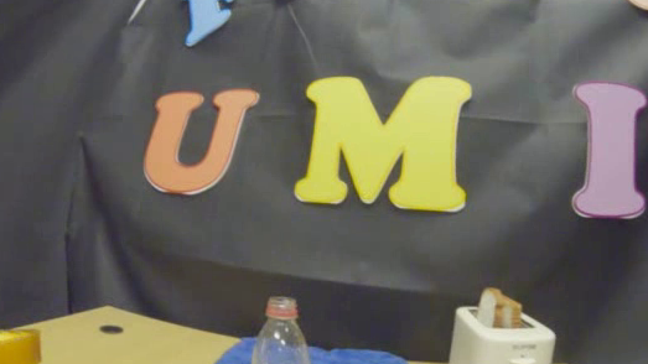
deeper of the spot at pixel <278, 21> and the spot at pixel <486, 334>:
The spot at pixel <278, 21>.
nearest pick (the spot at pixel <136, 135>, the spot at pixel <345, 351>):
The spot at pixel <345, 351>.
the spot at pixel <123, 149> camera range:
117.9 centimetres.
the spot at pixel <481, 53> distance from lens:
79.8 centimetres.
